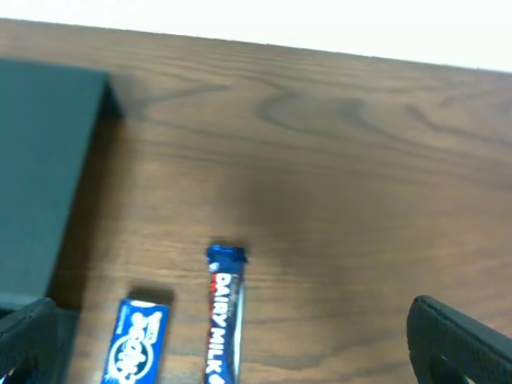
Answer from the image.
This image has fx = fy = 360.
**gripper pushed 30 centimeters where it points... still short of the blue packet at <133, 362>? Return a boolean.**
false

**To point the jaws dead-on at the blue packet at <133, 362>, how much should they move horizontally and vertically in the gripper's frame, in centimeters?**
7 centimeters to the left and 15 centimeters down

